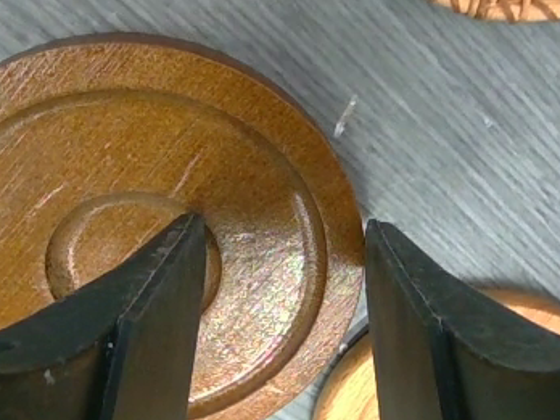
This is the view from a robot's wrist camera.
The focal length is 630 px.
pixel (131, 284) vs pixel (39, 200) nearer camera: Pixel (131, 284)
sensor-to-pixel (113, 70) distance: 12.8 cm
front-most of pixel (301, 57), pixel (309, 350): Pixel (301, 57)
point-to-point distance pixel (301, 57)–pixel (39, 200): 6.6 cm
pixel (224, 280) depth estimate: 15.3 cm
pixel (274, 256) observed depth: 15.2 cm
